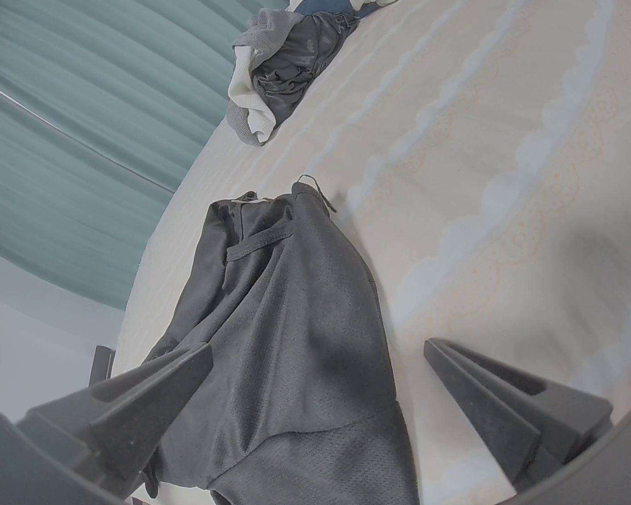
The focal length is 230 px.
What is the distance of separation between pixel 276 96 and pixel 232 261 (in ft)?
0.842

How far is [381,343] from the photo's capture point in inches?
4.07

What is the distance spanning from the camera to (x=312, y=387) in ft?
0.354

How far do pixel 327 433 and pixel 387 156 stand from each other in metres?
0.162

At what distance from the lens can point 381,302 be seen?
116 millimetres

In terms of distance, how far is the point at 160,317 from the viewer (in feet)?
1.390

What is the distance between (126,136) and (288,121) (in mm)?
1621

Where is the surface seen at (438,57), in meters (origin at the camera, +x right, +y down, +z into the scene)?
(0.103, -0.157, 0.140)

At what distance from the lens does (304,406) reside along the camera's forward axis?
10.6cm

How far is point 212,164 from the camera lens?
628 millimetres

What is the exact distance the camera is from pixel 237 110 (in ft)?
1.072

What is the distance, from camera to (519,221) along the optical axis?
80mm

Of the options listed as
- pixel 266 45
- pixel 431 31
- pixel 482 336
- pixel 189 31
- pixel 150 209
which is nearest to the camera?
pixel 482 336

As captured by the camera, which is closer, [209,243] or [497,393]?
[497,393]

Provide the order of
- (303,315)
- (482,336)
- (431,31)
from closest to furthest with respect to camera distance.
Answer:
(482,336)
(303,315)
(431,31)

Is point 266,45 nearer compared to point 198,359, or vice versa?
point 198,359

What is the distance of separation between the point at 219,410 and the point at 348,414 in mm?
127

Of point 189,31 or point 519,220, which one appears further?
point 189,31

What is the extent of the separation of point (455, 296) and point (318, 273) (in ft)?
0.229

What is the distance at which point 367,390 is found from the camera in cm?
9.3

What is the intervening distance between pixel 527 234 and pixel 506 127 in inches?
2.40

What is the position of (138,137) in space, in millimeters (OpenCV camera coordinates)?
(-1210, -753, 1222)

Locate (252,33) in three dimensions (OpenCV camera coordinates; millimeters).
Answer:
(-95, -324, 254)
